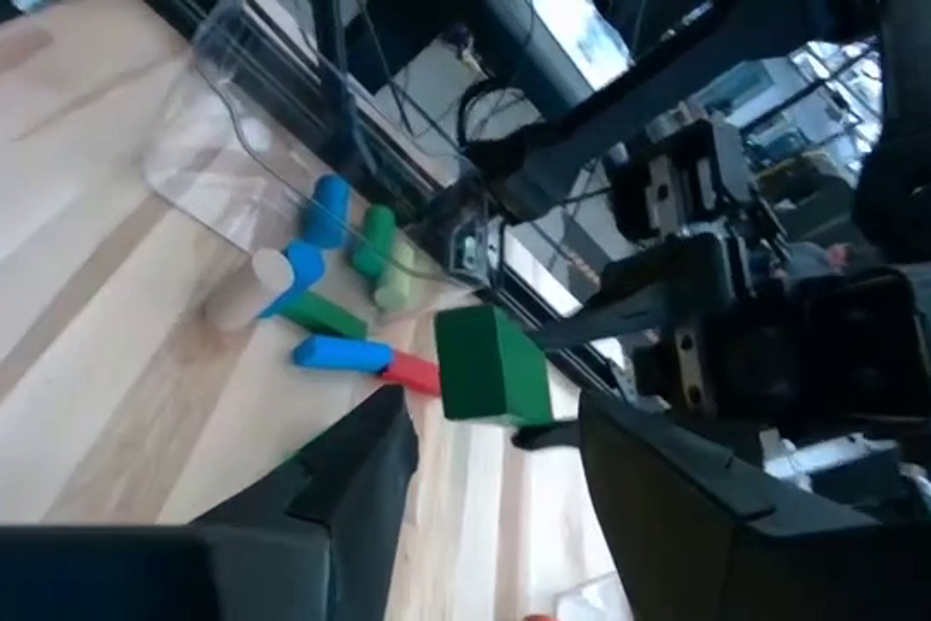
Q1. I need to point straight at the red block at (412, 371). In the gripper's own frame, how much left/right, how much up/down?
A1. It's 3.9cm to the left and 15.5cm down in the gripper's frame.

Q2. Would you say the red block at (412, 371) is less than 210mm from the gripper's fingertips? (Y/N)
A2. N.

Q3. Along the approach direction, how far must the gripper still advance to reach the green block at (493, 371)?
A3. Around 0.6cm to go.

